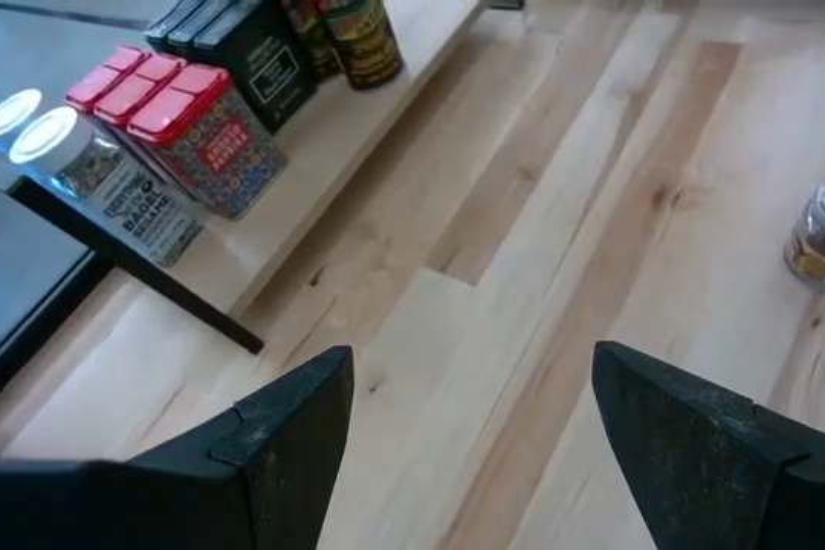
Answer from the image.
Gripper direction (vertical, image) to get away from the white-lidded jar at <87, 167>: down.
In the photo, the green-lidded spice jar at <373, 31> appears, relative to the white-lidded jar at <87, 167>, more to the right.
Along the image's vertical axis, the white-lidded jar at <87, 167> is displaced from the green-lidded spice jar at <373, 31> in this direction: down.
